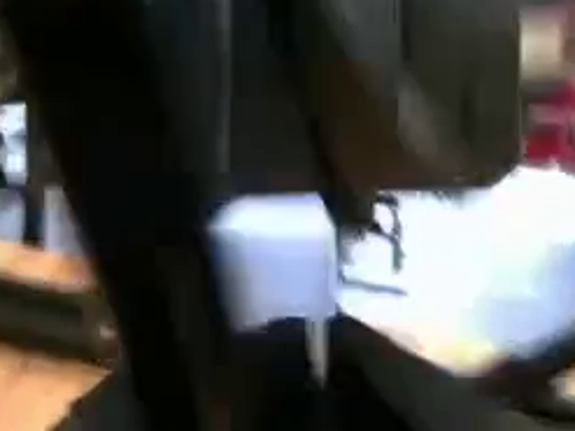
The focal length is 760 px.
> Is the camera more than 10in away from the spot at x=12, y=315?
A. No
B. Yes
B
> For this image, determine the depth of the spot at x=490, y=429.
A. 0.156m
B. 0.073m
B
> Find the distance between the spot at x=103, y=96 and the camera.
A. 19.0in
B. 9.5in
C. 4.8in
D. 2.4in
D
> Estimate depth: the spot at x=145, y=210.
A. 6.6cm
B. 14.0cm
A
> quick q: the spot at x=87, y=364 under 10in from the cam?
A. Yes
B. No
B
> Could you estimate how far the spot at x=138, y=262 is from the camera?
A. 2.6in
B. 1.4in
A
